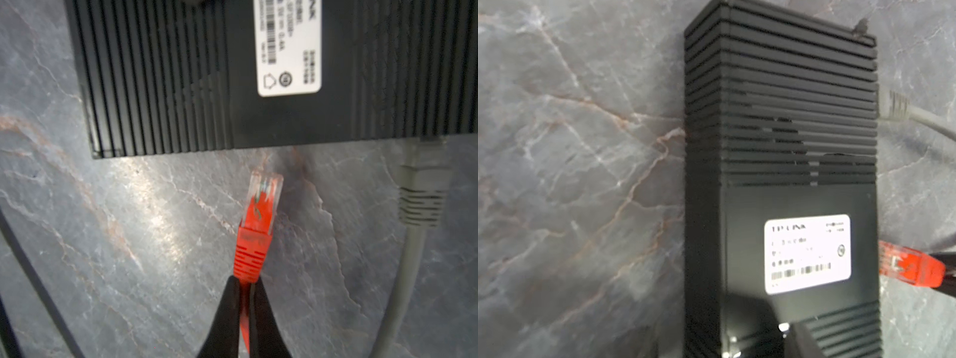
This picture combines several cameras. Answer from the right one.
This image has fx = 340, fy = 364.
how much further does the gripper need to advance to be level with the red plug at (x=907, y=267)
4.0 cm
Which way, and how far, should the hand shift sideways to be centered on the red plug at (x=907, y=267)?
8.0 cm right
